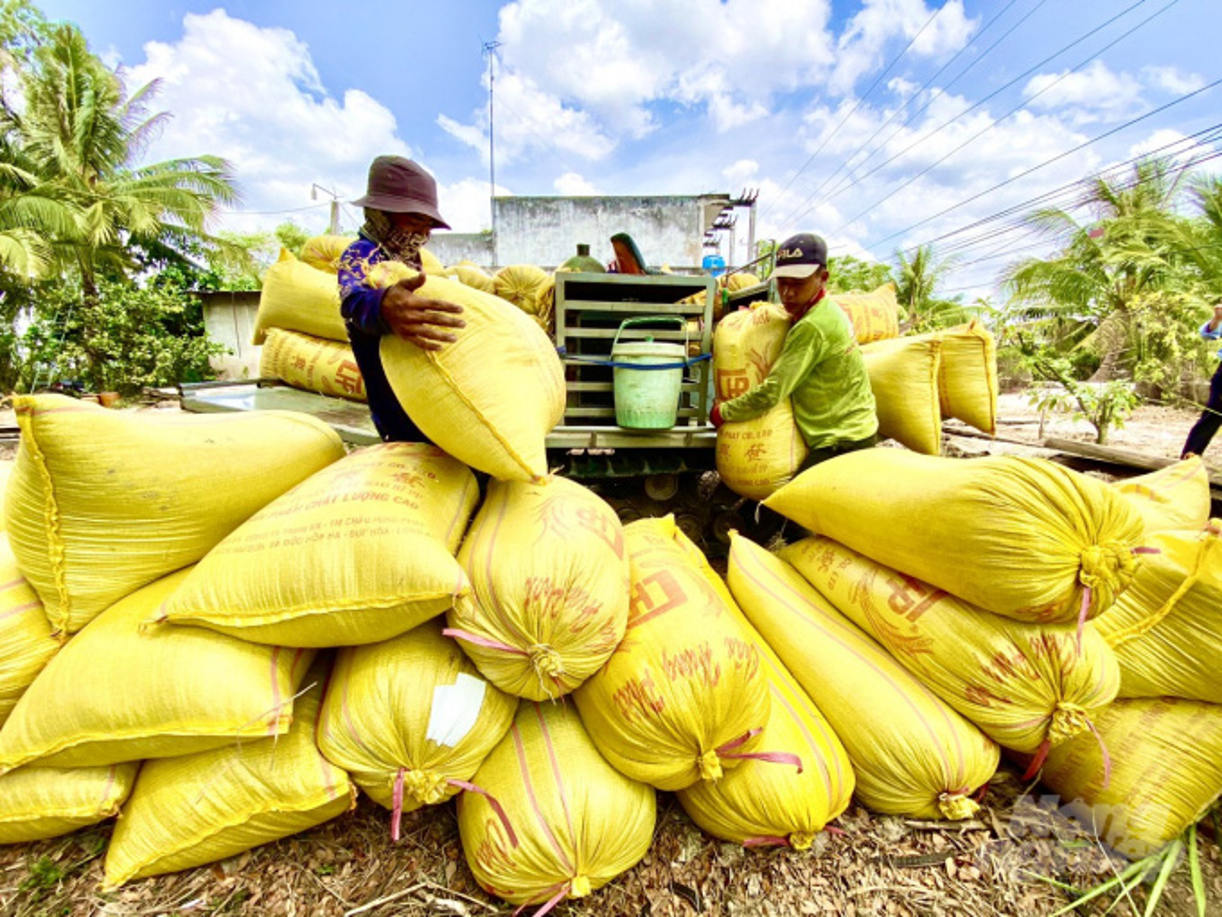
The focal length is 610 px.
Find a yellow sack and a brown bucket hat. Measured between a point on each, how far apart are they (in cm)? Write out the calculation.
Yellow sack: pixel (976, 529), depth ≈ 162.9 cm
Brown bucket hat: pixel (401, 189), depth ≈ 195.5 cm
Difference across the image ≈ 194.4 cm
Depth difference = 195.5 - 162.9 = 32.6 cm
Distance = √(difference across the image² + depth difference²) = √(194.4² + 32.6²) = 197.1 cm
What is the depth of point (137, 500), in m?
1.571
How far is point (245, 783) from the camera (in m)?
1.527
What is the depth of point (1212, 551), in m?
1.680
